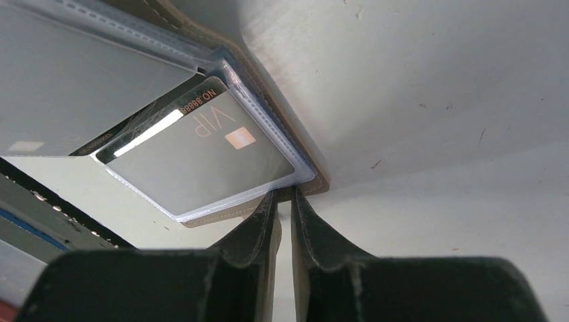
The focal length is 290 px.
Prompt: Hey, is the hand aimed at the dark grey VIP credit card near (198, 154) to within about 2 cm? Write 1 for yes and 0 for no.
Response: 0

